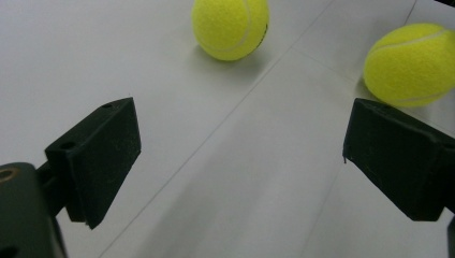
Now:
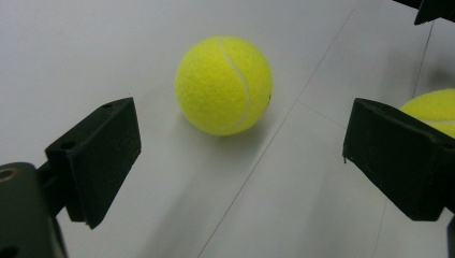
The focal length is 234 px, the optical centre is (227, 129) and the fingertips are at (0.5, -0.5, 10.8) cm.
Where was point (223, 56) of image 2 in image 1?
out of view
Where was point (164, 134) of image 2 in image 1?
[181, 61]
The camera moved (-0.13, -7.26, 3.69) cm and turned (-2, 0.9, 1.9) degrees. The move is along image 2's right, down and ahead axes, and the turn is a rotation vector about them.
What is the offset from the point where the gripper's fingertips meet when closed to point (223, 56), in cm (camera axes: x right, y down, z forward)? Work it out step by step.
Same point in image 1: out of view, so can't triangulate
Depth by eye: about 13.2 cm
Right of the camera = (x - centre x) * depth / focal length = (223 - 227) * 13.2 / 234 = -0.2 cm
Down from the camera = (y - centre y) * depth / focal length = (56 - 129) * 13.2 / 234 = -4.1 cm
Offset = (right, down, depth) - fingertips = (-0.2, -4.1, 13.2) - (0.5, -0.5, 10.8) = (-0.7, -3.6, 2.4) cm
If I closed now, would that point be between the fingertips? no
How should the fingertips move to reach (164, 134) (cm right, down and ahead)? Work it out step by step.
Same point in image 1: (181, 61)
Lens distortion: small
Without the rotation = (181, 61) rotated by (2, -0.9, -1.9) degrees = (174, 53)
Disparity in y = 53 - 134 = -81 px
Pixels from centre = 53 - 129 = -76 px
Depth = (focal length * move down - pixels from centre * move ahead) / disparity = (234 * (-7.26) - (-76) * 3.69) / (-81) = (-1698.84 - (-280.44)) / (-81) = -1418.4 / (-81) = 17.5 cm
Right of the camera = (x - centre x) * depth / focal length = (164 - 227) * 17.5 / 234 = -4.7 cm
Down from the camera = (y - centre y) * depth / focal length = (134 - 129) * 17.5 / 234 = 0.4 cm
Offset = (right, down, depth) - fingertips = (-4.7, 0.4, 17.5) - (0.5, -0.5, 10.8) = (-5.2, 0.9, 6.7) cm
If I closed now, would that point be between the fingertips? no
